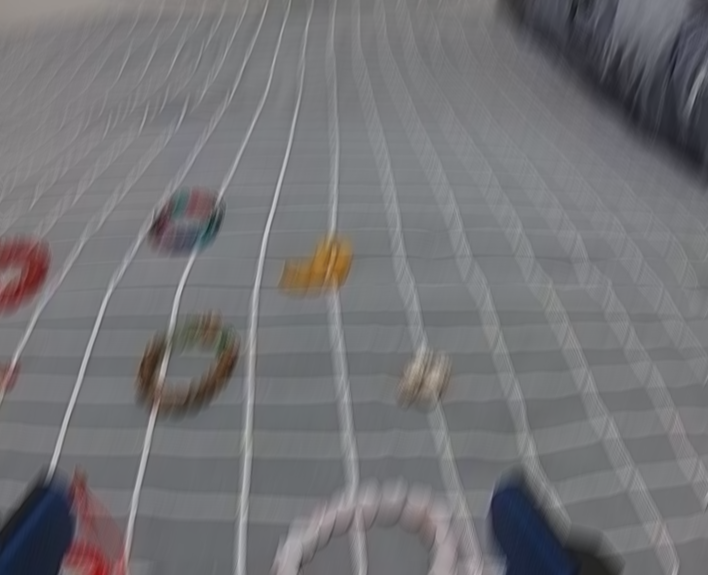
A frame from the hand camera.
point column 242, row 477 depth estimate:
23.4 centimetres.
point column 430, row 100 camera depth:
75.4 centimetres.
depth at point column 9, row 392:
26.3 centimetres.
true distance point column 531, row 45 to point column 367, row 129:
61.8 centimetres.
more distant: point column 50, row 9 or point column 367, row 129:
Point column 50, row 9.
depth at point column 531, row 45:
102.0 centimetres.
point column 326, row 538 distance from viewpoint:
21.1 centimetres.
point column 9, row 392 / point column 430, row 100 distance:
67.2 centimetres.
